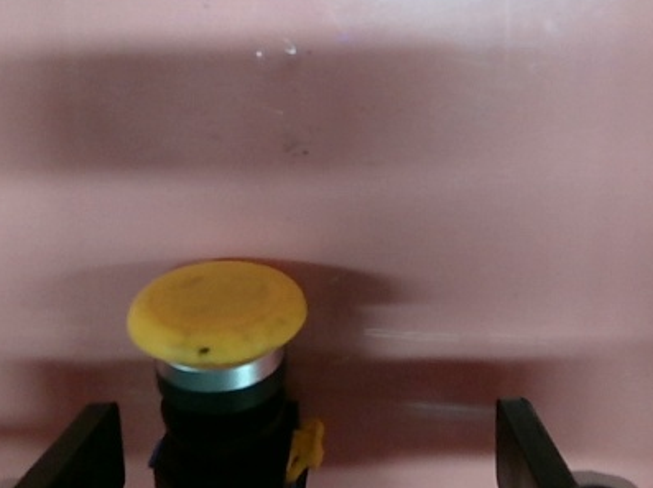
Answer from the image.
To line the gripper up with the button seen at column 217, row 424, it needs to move 0.8 inches to the left.
